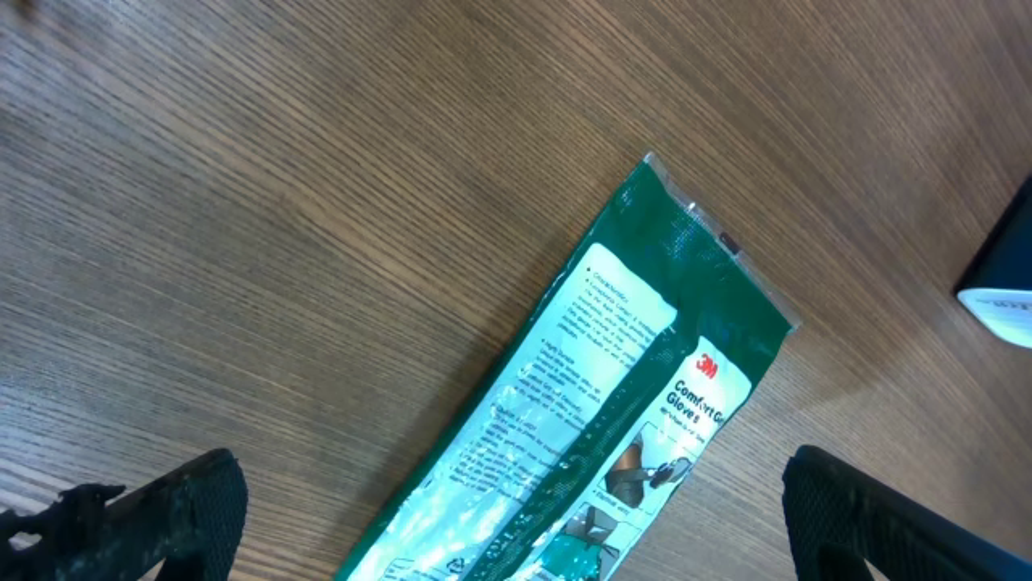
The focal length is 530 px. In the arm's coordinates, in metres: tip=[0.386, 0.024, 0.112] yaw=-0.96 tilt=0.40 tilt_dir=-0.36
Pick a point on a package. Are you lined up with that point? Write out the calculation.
Package: pixel (632, 365)
Where the gripper would land: (411, 306)
Error right in the image ≈ 0.094 m
Error up in the image ≈ -0.031 m
Image right, in the arm's axes = (cos(yaw), sin(yaw)) = (cos(-0.96), sin(-0.96)) = (0.574, -0.819)
Image up, in the arm's axes = (-sin(yaw), cos(yaw)) = (0.819, 0.574)
Move = error right * image right + error up * image up = 0.094 * (0.574, -0.819) + (-0.031) * (0.819, 0.574) = (0.029, -0.095) m
New position = tip + move = (0.386, 0.024) + (0.029, -0.095) = (0.415, -0.071) m
Length of the move = sqrt(0.029^2 + (-0.095)^2) = 0.099 m
Lined up (within 0.02 m)? 0.099 >= 0.02, so no
